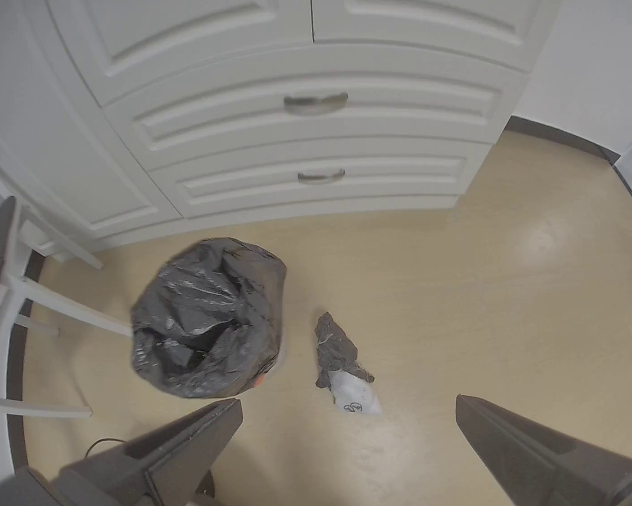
Between the surface at (494, 120) and the surface at (303, 189), the one that lies farther from the camera is the surface at (303, 189).
Measured in 3D, the distance from the surface at (280, 137) to the surface at (303, 189) is 0.154 m.
The surface at (467, 242) appears at a camera distance of 0.603 m.
The surface at (367, 193) lies at a distance from the surface at (280, 367) of about 0.480 m.
